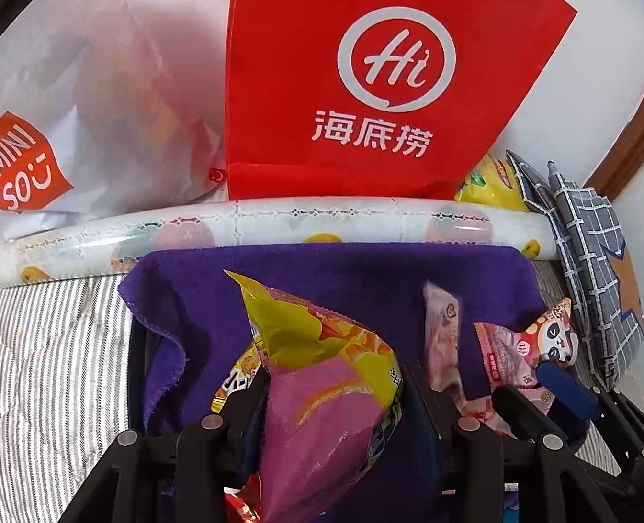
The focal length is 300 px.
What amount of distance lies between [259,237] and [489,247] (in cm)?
20.4

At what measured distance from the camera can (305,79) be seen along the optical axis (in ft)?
0.563

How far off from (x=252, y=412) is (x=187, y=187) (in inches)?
8.27

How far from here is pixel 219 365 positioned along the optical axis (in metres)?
0.173

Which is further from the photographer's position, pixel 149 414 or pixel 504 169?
pixel 504 169

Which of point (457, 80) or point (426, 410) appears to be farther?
point (457, 80)

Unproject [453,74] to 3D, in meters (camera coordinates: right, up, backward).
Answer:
(0.091, 0.139, -0.167)

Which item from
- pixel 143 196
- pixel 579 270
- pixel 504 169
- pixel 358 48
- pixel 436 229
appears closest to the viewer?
pixel 358 48

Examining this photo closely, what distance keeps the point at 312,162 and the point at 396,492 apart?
0.820ft

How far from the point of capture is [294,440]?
0.071 m

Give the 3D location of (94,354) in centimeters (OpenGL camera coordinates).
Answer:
(-16.9, -6.2, -16.0)

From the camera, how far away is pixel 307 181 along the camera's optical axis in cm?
24.3

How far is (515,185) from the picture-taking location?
33.8cm

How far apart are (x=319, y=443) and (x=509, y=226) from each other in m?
0.287

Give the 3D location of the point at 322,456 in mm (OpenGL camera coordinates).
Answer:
(0, -52, -67)

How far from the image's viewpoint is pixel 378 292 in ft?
0.735

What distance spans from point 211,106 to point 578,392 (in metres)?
0.401

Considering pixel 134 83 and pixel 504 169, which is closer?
pixel 134 83

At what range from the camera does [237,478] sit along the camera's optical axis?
0.059 m

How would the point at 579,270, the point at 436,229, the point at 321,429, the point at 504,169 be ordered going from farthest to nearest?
the point at 504,169
the point at 579,270
the point at 436,229
the point at 321,429

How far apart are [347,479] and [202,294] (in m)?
0.153

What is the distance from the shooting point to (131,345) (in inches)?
5.52

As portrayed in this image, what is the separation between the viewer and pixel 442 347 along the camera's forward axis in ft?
0.618
